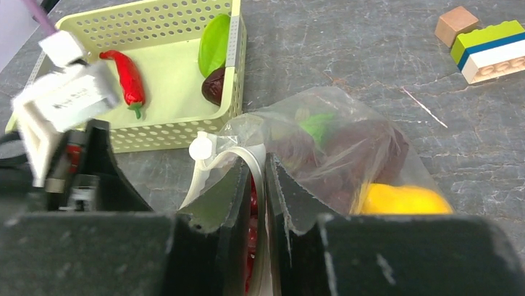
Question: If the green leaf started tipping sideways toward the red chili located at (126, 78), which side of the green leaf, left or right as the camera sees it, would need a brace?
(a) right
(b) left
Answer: (b)

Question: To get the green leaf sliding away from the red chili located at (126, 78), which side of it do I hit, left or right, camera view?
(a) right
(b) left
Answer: (b)

